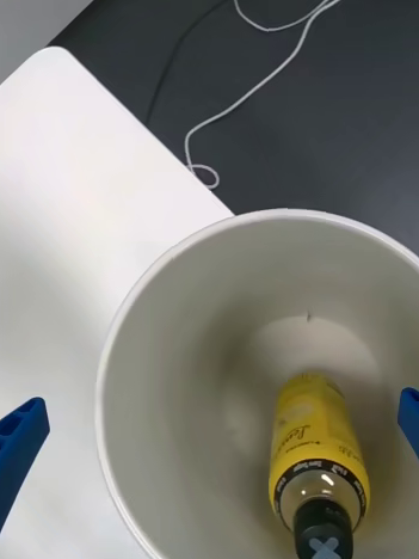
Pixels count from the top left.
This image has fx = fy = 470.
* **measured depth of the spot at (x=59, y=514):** 0.495 m.
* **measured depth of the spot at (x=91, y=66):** 1.605 m.
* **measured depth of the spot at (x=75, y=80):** 0.624 m.
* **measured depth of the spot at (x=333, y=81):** 1.355 m.
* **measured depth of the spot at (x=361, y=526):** 0.305 m.
